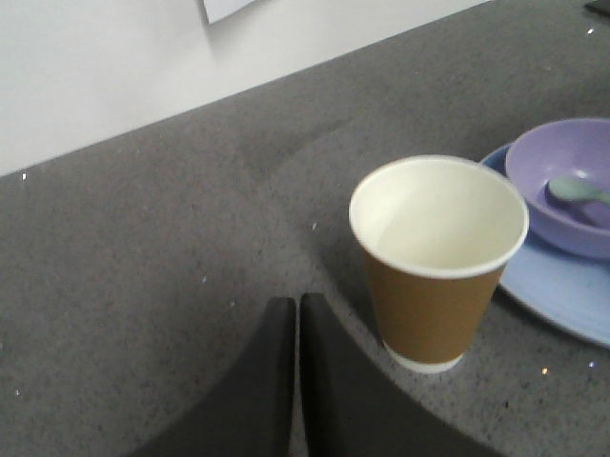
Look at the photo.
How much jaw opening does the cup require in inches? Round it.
about 3 inches

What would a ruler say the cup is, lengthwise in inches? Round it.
about 5 inches

